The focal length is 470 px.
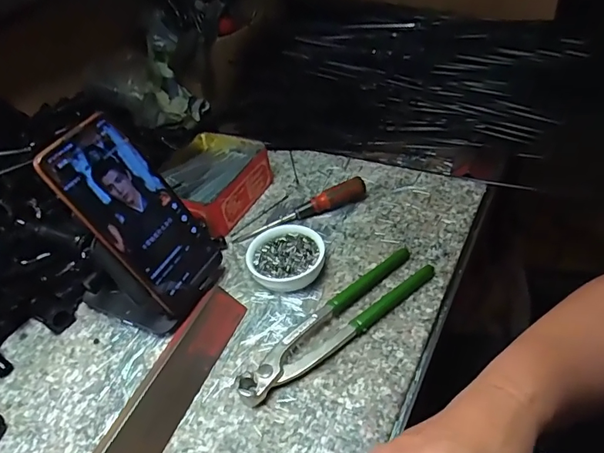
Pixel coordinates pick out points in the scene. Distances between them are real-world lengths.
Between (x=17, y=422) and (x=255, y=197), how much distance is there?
314 mm

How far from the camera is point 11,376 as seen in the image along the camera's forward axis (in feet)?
1.34

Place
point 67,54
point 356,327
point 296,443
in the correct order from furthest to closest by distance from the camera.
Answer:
point 67,54 → point 356,327 → point 296,443

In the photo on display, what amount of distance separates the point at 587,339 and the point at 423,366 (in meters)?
0.12

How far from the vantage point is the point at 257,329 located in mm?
409

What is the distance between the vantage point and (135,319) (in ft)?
1.38

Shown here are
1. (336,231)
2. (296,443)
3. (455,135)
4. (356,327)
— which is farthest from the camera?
(455,135)

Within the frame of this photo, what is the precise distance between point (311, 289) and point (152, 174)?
174 millimetres

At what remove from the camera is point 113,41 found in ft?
2.38

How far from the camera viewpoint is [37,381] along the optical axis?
40.1 centimetres

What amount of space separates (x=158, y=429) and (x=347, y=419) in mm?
138

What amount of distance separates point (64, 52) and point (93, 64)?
0.04 m

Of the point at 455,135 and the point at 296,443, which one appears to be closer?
the point at 296,443

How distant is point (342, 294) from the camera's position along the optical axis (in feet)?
1.35

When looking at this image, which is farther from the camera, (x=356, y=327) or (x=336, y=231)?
(x=336, y=231)

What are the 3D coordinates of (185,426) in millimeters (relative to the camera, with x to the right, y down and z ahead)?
(-88, 151, 351)

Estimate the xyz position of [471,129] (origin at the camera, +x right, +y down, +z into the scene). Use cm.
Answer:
(21.0, -12.0, 57.7)

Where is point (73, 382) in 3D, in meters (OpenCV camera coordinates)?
(-0.193, 0.132, 0.395)

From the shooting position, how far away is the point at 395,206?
1.664 ft

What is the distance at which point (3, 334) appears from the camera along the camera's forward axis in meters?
0.44

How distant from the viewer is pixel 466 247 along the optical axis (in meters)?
0.46

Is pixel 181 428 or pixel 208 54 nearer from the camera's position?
pixel 181 428

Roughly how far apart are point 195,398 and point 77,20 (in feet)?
1.93
